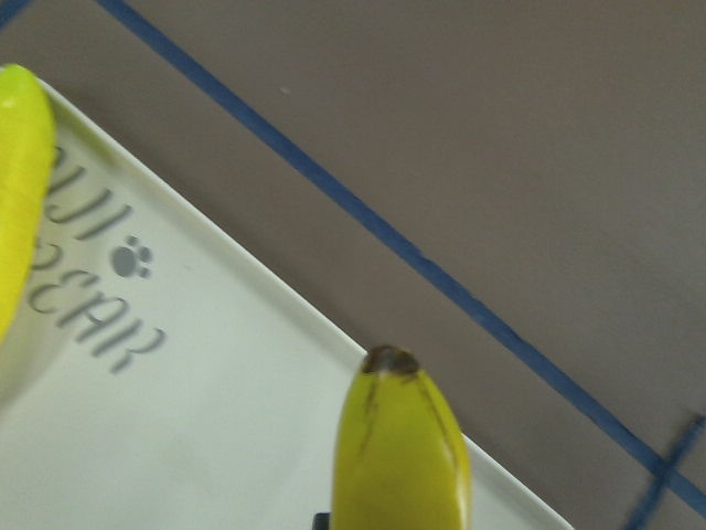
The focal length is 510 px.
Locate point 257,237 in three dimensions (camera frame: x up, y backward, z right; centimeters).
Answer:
(1.5, -25.9, -4.8)

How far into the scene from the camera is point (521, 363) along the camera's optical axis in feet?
0.88

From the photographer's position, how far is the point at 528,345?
0.27 m

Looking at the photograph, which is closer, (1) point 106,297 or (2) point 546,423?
(1) point 106,297

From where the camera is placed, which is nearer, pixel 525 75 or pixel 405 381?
pixel 405 381

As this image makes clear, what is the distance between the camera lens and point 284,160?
0.872 feet

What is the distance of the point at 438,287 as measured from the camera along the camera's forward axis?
0.878 ft

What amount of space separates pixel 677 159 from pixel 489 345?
0.517 feet

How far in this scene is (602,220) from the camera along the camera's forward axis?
0.932 ft

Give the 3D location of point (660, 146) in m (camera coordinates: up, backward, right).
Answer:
(0.070, -0.294, 0.176)

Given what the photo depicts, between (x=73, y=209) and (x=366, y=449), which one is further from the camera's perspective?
(x=73, y=209)

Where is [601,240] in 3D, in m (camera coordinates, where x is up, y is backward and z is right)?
(0.015, -0.282, 0.137)

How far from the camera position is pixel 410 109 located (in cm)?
27.8

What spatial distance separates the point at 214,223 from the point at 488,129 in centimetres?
15.5

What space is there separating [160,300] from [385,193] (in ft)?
0.41

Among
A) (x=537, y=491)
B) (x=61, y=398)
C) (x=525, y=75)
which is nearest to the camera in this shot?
(x=61, y=398)

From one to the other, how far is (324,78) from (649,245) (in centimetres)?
20.1

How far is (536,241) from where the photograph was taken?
10.93 inches

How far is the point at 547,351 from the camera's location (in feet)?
0.89

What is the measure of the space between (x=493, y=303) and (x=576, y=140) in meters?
0.10

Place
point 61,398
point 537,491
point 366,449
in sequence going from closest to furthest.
point 366,449, point 61,398, point 537,491

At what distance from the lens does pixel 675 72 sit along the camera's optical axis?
302 mm

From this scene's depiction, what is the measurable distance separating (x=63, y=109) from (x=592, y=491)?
328 millimetres
